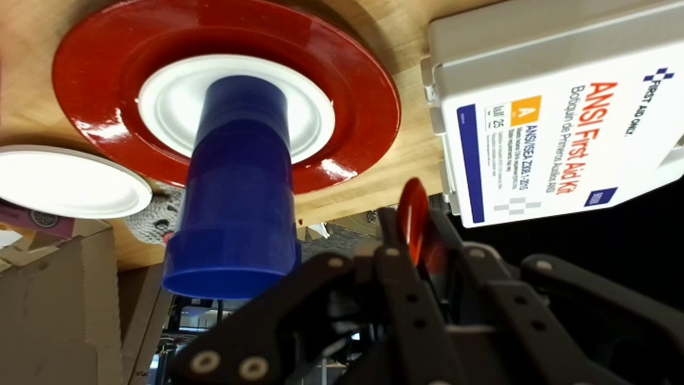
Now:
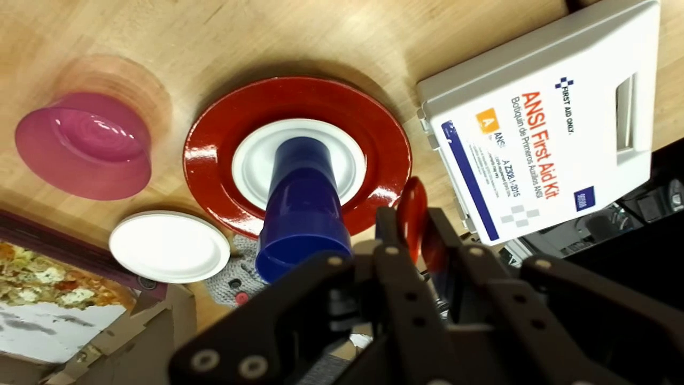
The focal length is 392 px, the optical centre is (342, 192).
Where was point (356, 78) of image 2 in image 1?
[337, 0]
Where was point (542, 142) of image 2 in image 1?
[584, 141]
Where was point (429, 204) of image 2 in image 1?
[408, 163]
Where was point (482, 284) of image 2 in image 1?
on the gripper
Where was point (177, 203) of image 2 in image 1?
[68, 135]
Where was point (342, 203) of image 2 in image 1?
[295, 161]
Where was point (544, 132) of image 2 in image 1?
[593, 131]
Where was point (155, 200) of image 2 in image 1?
[32, 130]
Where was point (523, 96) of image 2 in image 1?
[592, 86]
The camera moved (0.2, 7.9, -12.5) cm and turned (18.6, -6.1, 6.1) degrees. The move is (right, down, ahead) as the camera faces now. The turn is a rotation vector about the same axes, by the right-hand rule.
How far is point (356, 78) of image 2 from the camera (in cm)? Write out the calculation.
Same point in image 1: (337, 0)
Lens distortion: small
Corrected for the turn = (337, 0) rotated by (-18.6, 6.1, -6.1) degrees = (365, 139)
Disparity in y = 139 - 78 = 61 px
Pixels from centre = 139 - 192 = -53 px
Depth = (focal length * move down - pixels from centre * move ahead) / disparity = (392 * 7.9 - (-53) * (-12.5)) / 61 = (3096.8 - 662.5) / 61 = 2434.3 / 61 = 39.9 cm
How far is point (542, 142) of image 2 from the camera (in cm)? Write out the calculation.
Same point in image 1: (584, 141)
Lens distortion: small
Corrected for the turn = (584, 141) rotated by (-18.6, 6.1, -6.1) degrees = (645, 240)
Disparity in x = 645 - 542 = 103 px
Pixels from centre = 645 - 342 = 303 px
Depth = (focal length * move right - pixels from centre * move ahead) / disparity = (392 * 0.2 - 303 * (-12.5)) / 103 = (78.4 - (-3787.5)) / 103 = 3865.9 / 103 = 37.5 cm
